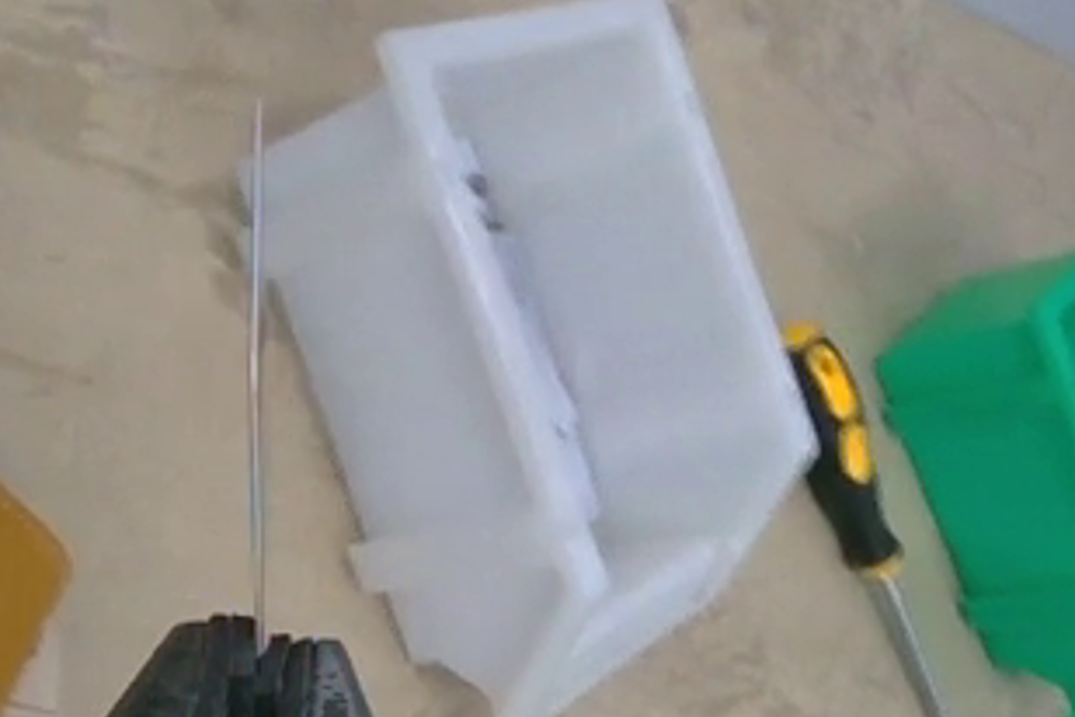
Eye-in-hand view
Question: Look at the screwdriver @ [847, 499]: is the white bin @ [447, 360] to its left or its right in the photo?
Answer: Left.

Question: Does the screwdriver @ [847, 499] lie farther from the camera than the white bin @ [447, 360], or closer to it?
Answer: Farther.

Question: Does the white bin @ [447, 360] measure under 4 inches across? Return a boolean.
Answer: False

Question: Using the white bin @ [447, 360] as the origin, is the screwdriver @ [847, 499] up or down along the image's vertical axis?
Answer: Down.

